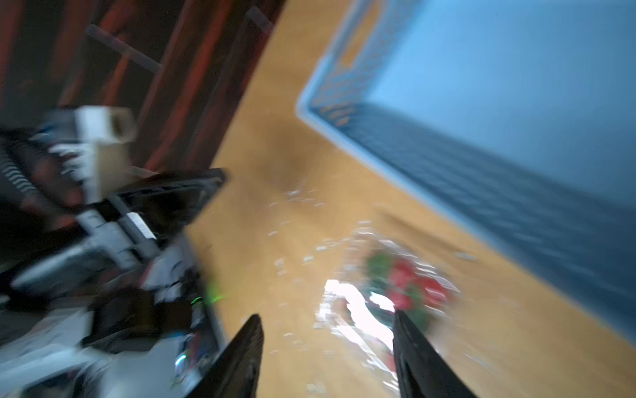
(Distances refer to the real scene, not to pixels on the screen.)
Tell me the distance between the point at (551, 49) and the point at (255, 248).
~413 millimetres
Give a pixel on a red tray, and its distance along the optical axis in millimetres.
no red tray in view
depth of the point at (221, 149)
~564 millimetres
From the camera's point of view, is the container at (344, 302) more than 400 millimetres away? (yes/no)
no
